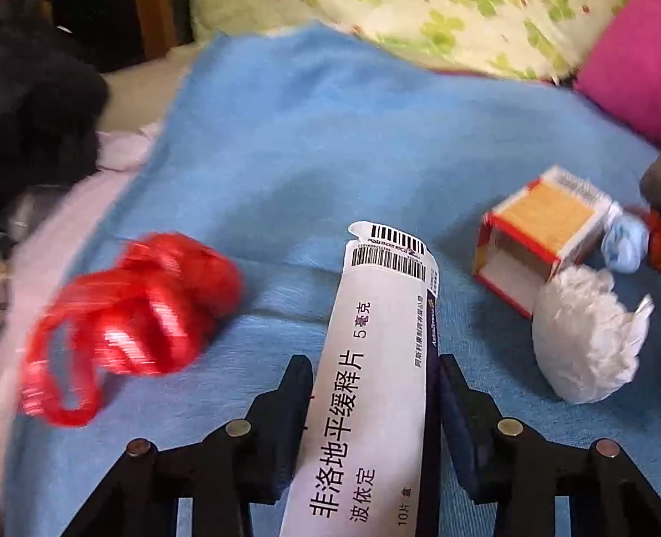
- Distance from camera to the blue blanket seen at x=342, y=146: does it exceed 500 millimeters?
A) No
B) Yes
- A)
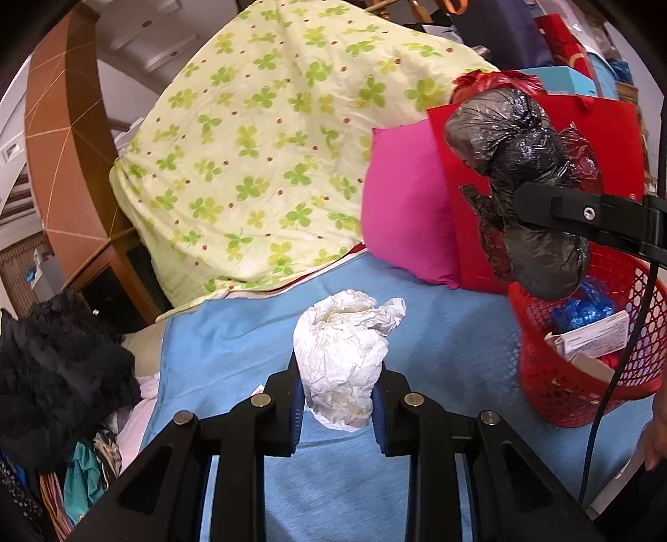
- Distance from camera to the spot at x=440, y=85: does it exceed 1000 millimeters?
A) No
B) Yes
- A)
